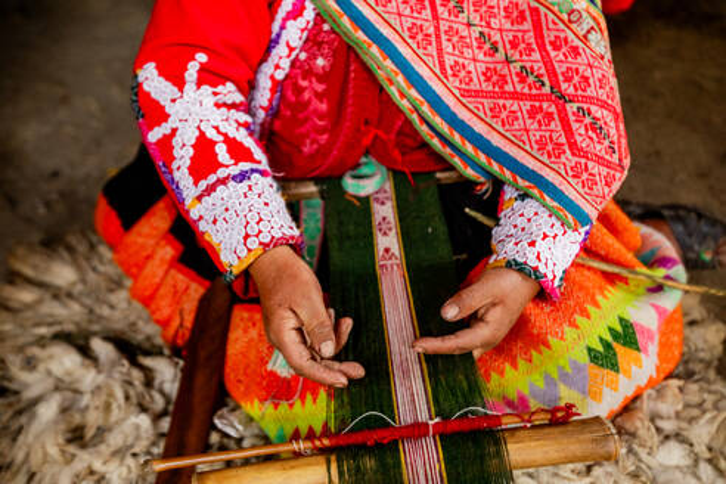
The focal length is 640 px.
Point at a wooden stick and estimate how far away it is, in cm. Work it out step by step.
Pixel: (304, 446)
Endpoints: (151, 464), (549, 413)
Size in the image = √((549 − 151)² + (464 − 413)²) = 401 px
Real size ≈ 48.0 cm
Depth = focal length × real size ÷ size in the image = 640 × 48.0 ÷ 401 = 76.6 cm
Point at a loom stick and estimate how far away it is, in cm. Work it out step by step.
Pixel: (372, 437)
Endpoints: (151, 464), (576, 413)
Size in the image = √((576 − 151)² + (464 − 413)²) = 428 px
Real size ≈ 51.0 cm
Depth = focal length × real size ÷ size in the image = 640 × 51.0 ÷ 428 = 76.3 cm
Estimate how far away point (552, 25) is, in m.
0.876
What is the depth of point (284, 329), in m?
0.797
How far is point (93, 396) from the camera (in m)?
1.014
